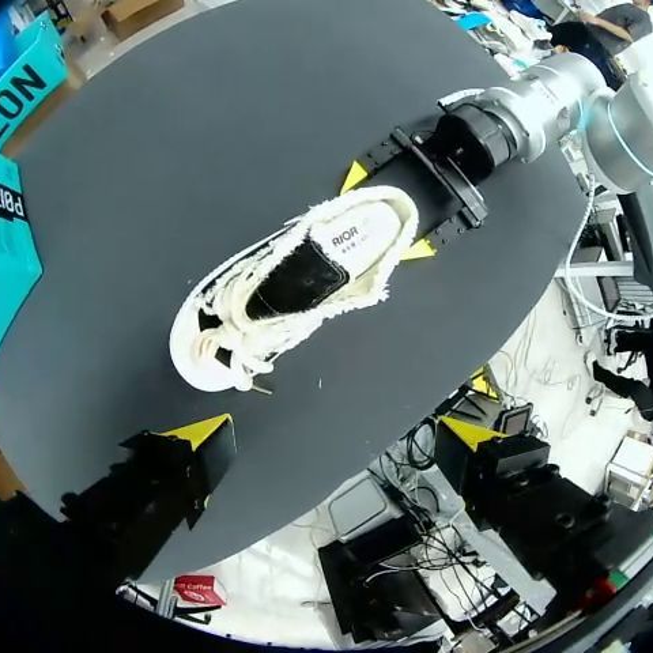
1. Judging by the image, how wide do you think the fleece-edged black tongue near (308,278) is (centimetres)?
3.6 cm
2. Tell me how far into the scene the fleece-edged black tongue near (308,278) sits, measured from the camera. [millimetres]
188 mm
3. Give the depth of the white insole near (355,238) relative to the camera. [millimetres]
260 mm
